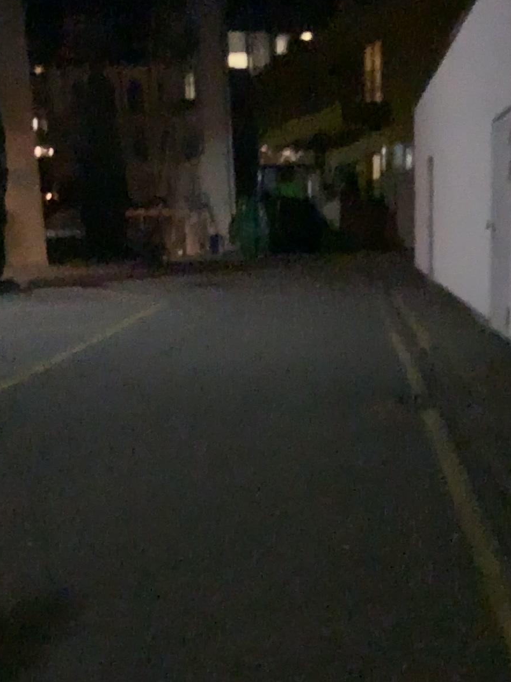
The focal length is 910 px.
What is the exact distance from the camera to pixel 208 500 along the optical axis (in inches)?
168

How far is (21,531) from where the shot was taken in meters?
3.94

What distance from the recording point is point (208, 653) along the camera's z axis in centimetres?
281

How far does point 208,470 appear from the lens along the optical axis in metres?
4.71

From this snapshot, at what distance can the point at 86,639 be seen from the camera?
9.60 ft

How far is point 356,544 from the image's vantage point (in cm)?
367

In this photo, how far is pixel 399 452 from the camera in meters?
4.83

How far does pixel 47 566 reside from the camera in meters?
3.55

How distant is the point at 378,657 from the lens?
2.76m
